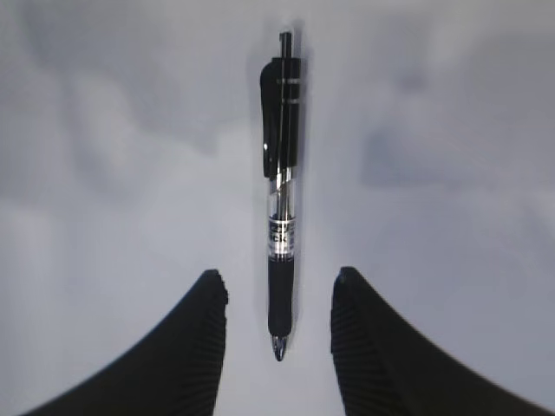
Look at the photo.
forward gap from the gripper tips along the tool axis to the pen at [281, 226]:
62 mm
